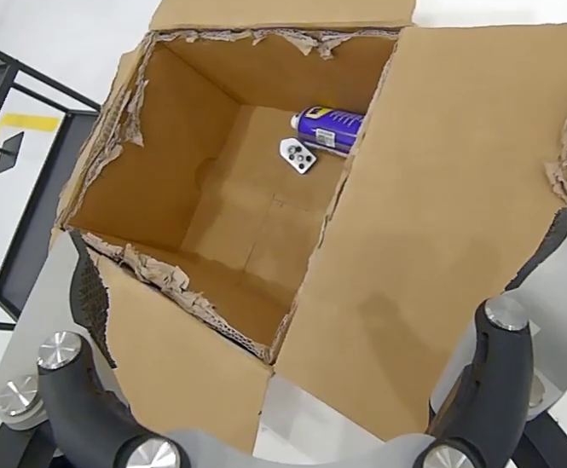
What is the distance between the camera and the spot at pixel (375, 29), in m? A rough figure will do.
About 0.26 m from the camera.
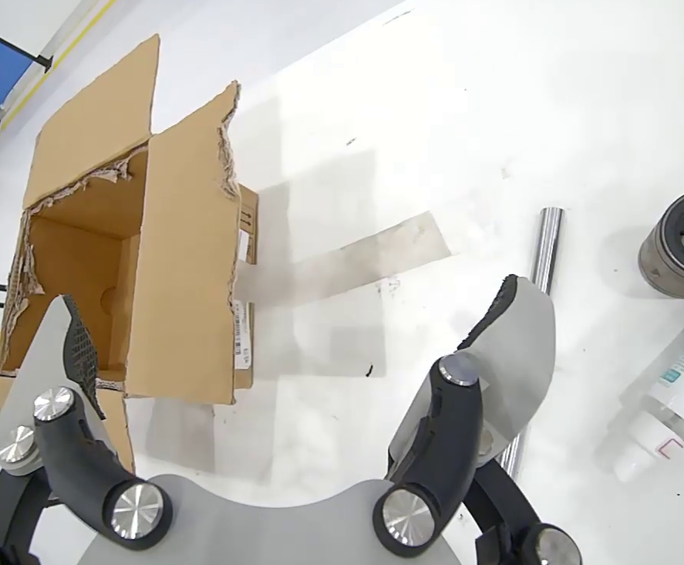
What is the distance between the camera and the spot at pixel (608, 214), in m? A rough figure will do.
About 0.29 m from the camera.
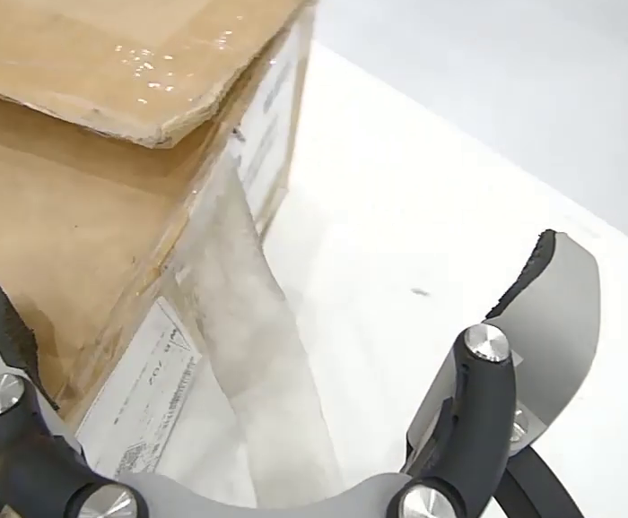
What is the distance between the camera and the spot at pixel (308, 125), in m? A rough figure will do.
About 0.34 m from the camera.
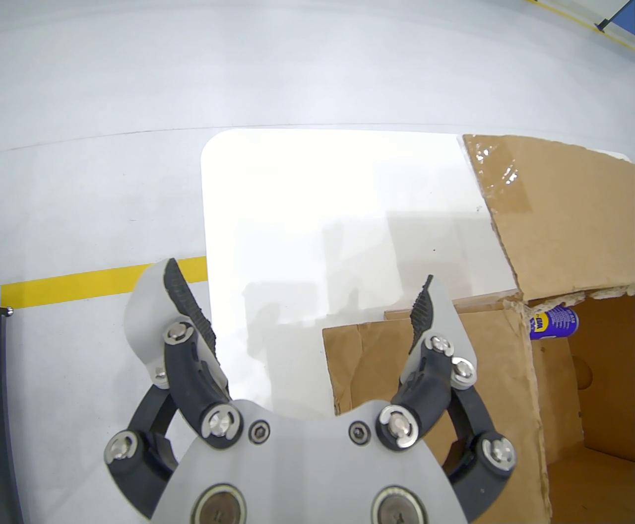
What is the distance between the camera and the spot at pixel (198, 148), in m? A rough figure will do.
About 1.02 m from the camera.
